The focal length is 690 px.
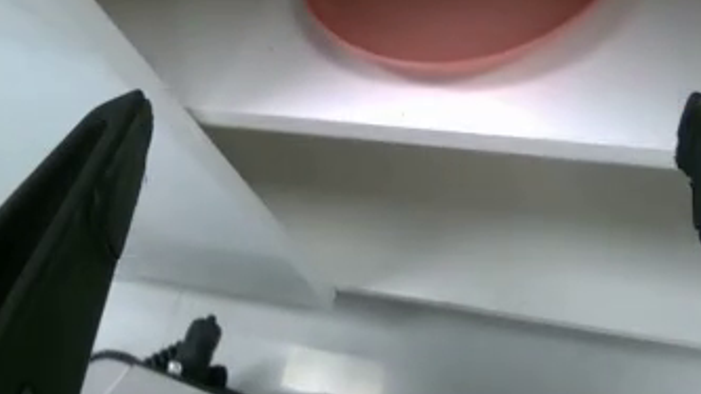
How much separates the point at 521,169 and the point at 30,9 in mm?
407

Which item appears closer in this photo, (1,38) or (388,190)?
(1,38)

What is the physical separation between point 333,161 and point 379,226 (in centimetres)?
7.4

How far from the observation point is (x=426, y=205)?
1.867ft

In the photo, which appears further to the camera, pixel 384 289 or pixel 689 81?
pixel 384 289

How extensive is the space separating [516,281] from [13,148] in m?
0.358

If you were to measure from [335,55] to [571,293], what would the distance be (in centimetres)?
29.6

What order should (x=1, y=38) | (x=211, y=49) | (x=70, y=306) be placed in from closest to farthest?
(x=70, y=306) → (x=1, y=38) → (x=211, y=49)

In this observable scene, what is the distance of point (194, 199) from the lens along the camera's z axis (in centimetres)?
40.8

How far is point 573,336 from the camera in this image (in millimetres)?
622

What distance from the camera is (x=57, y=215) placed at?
0.091m

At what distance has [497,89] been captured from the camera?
0.957 feet

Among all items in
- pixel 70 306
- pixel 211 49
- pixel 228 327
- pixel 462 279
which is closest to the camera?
pixel 70 306

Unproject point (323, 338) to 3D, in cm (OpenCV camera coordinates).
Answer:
(-2.5, 13.5, 67.6)

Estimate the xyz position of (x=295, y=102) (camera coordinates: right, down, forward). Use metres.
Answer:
(-0.025, -0.044, 0.317)

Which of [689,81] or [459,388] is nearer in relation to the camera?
[689,81]

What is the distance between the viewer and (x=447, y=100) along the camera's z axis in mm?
296

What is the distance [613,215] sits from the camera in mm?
524

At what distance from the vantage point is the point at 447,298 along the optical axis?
0.542 m

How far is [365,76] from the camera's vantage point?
31.2 cm

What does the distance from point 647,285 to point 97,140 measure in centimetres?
47.8

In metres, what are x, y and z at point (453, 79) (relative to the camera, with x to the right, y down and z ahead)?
(0.046, -0.052, 0.299)

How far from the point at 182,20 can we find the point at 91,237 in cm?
28.0
